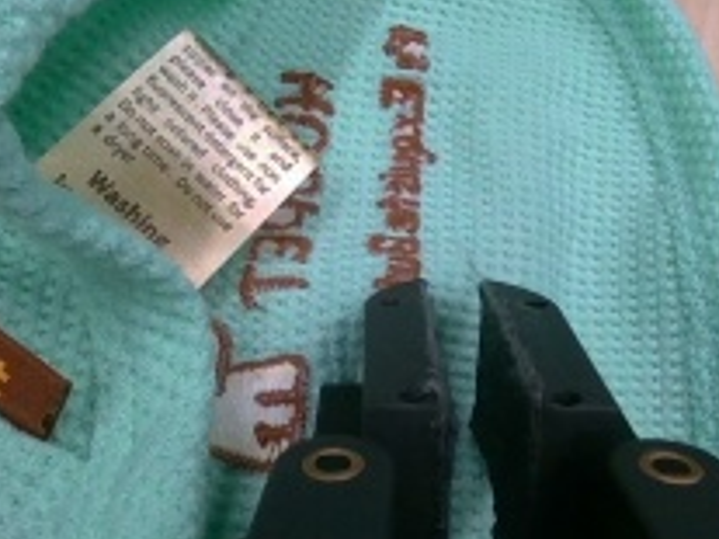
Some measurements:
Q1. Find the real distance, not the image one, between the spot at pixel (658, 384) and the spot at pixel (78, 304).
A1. 77 mm

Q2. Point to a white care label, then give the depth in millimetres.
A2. (175, 161), 95 mm

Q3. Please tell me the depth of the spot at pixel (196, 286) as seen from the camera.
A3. 91 mm

